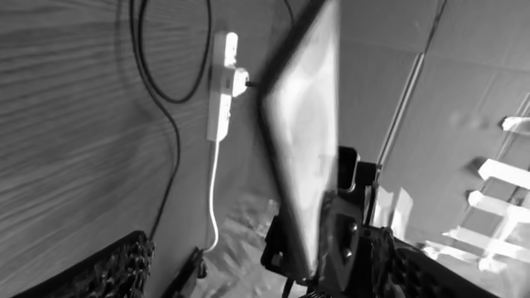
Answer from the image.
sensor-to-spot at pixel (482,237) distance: 88.9 centimetres
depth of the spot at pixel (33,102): 20.0 centimetres
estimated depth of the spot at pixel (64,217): 25.4 centimetres
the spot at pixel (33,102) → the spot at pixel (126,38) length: 11.2 centimetres
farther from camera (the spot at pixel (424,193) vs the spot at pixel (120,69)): the spot at pixel (424,193)
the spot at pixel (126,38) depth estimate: 27.3 centimetres
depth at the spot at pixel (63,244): 26.0 centimetres
